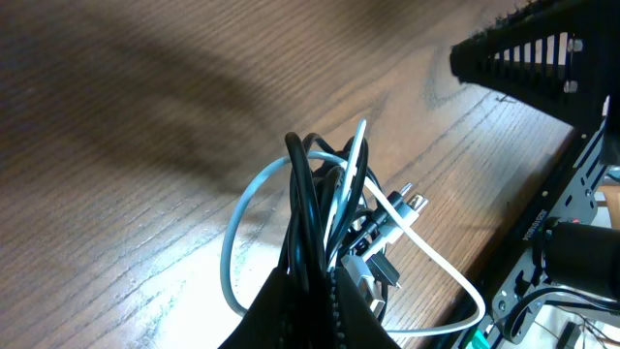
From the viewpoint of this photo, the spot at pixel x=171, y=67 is 0.184 m away.
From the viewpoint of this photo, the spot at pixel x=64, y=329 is 0.164 m away.
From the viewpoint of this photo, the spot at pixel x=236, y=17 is 0.200 m away.
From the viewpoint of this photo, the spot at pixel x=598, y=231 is 0.285 m away.
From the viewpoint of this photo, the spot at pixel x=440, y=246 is 0.292 m away.
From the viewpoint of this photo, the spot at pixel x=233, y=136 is 0.202 m away.
